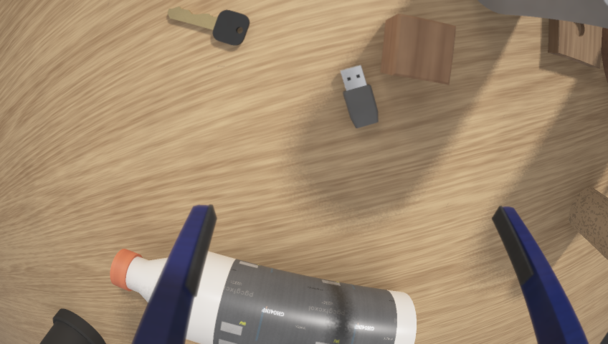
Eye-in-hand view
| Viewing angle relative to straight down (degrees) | 22° |
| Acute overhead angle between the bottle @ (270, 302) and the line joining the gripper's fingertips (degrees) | 13° |
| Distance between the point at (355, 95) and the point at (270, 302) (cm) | 13 cm |
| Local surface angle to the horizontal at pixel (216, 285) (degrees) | 67° |
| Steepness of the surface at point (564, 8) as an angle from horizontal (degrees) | 83° |
